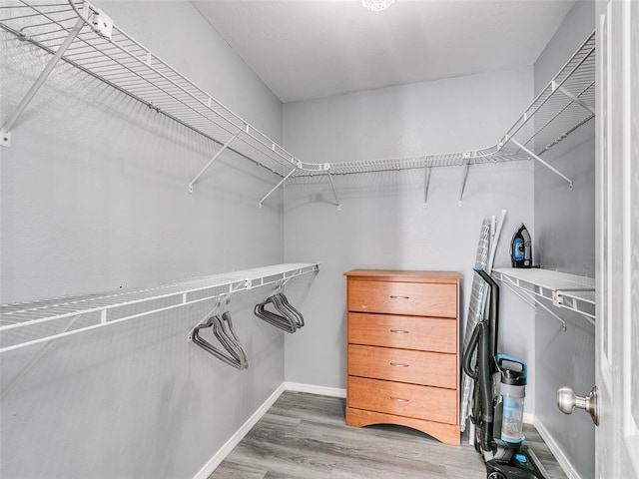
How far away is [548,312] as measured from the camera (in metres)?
1.83

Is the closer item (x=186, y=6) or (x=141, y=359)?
(x=141, y=359)

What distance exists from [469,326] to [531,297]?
1.49 ft

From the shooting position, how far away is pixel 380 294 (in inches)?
76.7

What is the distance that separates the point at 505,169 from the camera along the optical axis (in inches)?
82.4

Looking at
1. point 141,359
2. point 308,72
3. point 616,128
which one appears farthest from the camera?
point 308,72

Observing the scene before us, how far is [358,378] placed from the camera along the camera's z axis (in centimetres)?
200

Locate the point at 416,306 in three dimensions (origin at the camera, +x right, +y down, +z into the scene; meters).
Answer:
(0.62, 0.43, 1.88)

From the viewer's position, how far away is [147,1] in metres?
1.22

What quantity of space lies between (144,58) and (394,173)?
68.1 inches

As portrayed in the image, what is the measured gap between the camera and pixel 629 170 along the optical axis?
398 mm

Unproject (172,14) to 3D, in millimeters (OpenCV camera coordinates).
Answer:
(-680, -1039, 1363)

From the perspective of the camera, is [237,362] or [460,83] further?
[460,83]

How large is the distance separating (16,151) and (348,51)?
1773 mm

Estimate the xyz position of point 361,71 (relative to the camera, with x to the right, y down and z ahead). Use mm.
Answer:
(304, -1204, 2113)

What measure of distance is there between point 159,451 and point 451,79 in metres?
2.85

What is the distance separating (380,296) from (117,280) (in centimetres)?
145

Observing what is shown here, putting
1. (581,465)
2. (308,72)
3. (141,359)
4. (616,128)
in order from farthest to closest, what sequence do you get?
1. (308,72)
2. (581,465)
3. (141,359)
4. (616,128)

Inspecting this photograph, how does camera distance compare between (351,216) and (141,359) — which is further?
(351,216)

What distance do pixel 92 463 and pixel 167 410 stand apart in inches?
13.5

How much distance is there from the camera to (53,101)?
0.89 meters

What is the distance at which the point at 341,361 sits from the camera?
2.40 meters

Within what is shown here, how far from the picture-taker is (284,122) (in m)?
2.58
